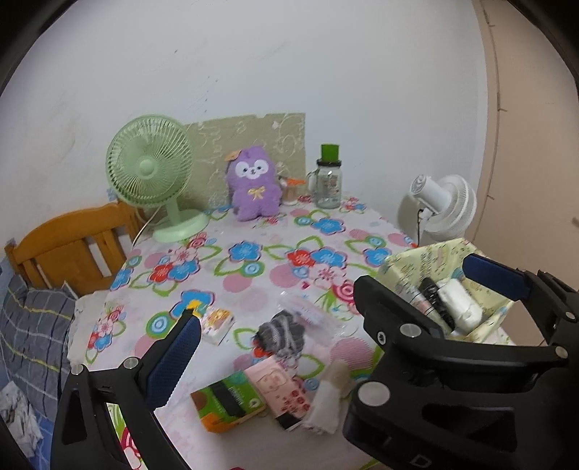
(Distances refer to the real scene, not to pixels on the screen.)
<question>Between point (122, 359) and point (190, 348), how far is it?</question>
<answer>280 millimetres or so.</answer>
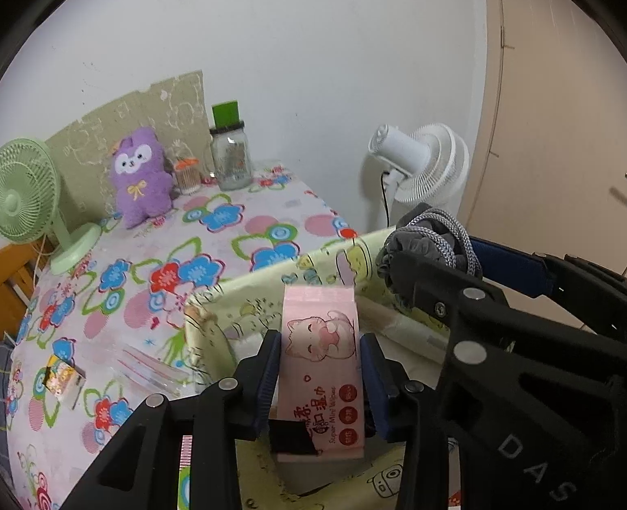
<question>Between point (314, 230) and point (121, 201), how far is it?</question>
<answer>408 millimetres or so.</answer>
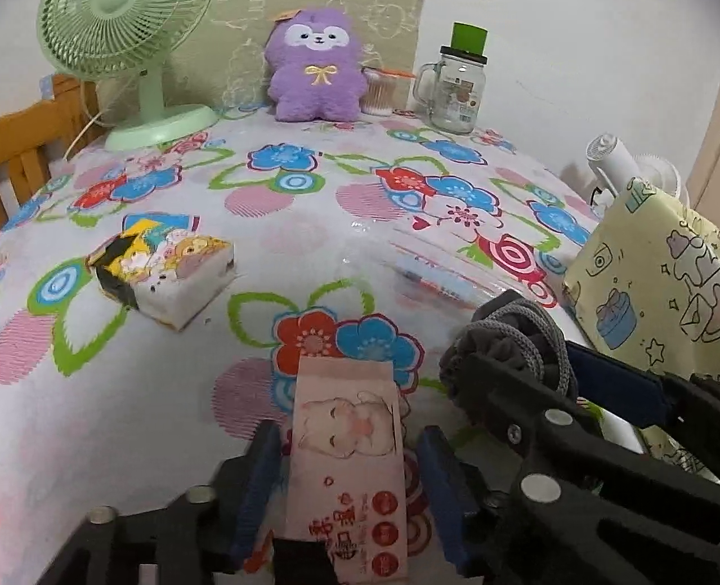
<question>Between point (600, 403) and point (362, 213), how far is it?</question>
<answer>195 millimetres or so.</answer>
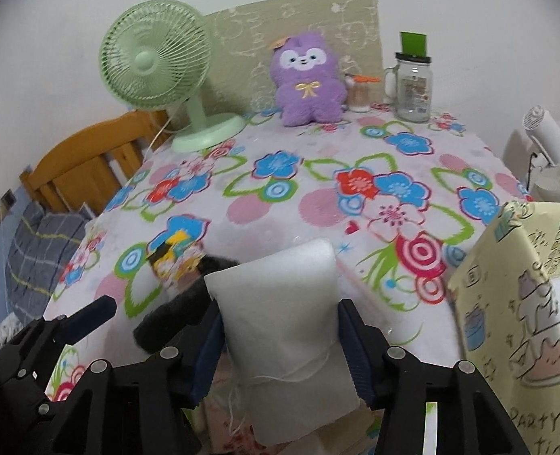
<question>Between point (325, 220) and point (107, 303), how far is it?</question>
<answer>215 millimetres or so.</answer>
